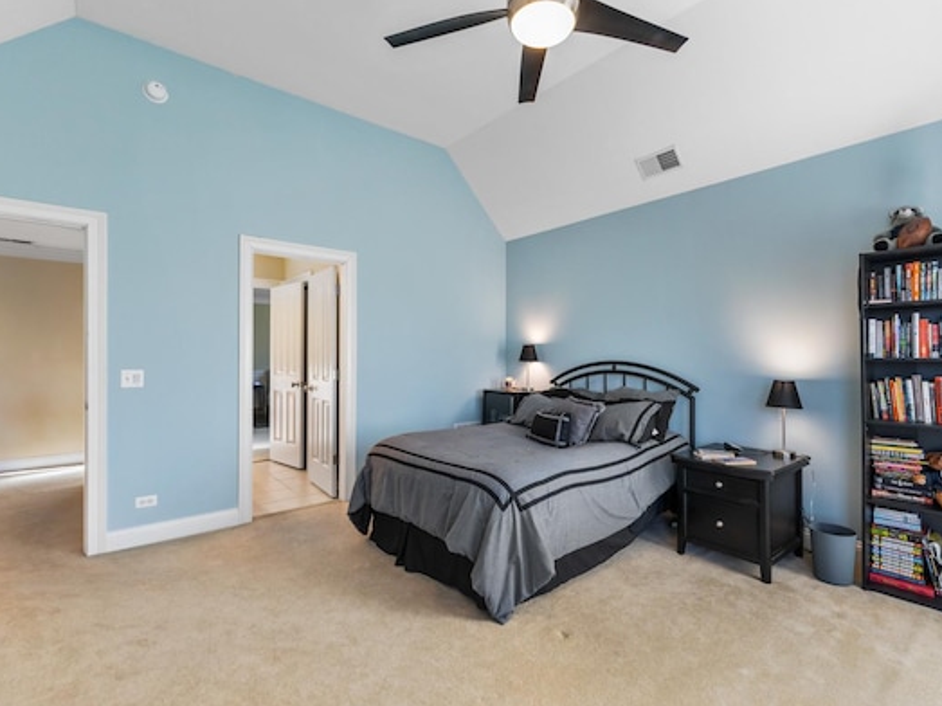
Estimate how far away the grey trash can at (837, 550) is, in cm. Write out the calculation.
Edge pixels: (834, 523), (834, 585)
Real size ≈ 35.4 cm
Size in the image = 585 - 523 = 62 px
Focal length ≈ 510 px
Depth = focal length × real size / size in the image = 510 × 35.4 / 62 = 291.2 cm
